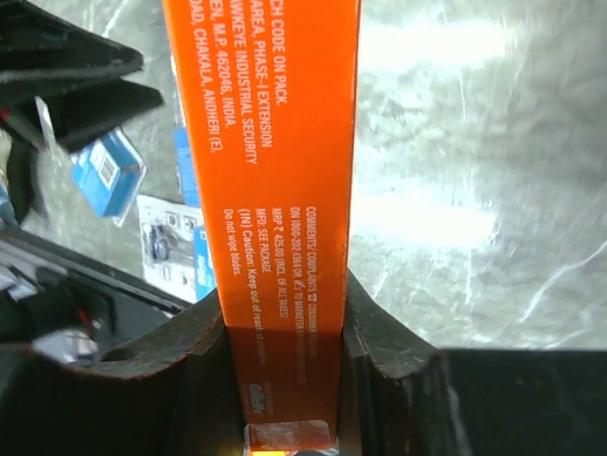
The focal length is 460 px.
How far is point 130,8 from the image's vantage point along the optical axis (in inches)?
17.42

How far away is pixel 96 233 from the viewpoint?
0.577 m

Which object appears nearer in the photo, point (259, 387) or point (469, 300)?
point (259, 387)

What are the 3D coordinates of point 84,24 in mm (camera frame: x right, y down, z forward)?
(-238, -222, 494)

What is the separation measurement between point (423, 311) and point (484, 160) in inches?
4.47

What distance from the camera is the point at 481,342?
30.3 centimetres

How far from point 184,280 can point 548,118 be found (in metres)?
0.367

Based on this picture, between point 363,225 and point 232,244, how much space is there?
0.864ft

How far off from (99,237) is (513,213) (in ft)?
1.594

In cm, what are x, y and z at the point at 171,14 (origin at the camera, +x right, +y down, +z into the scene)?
(-1.7, -2.7, 5.8)

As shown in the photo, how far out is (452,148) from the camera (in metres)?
0.285

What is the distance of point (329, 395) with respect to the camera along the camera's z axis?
4.03 inches

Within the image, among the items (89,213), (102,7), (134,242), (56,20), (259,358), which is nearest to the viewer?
(259,358)

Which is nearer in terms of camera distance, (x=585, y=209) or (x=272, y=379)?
(x=272, y=379)

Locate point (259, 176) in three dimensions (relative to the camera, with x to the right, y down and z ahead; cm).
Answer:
(-0.7, -0.8, 7.3)

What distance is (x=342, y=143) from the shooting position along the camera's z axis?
0.229 feet

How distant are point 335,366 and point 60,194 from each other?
617 millimetres

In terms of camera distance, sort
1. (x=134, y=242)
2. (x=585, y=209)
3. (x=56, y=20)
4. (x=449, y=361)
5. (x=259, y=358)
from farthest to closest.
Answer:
(x=134, y=242)
(x=56, y=20)
(x=585, y=209)
(x=259, y=358)
(x=449, y=361)

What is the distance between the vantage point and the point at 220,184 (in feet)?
0.240

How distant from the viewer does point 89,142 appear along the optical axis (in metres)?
0.325

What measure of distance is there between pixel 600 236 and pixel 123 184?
0.435m

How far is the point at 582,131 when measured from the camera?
0.241 m

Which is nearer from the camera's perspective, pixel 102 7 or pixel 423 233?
pixel 423 233
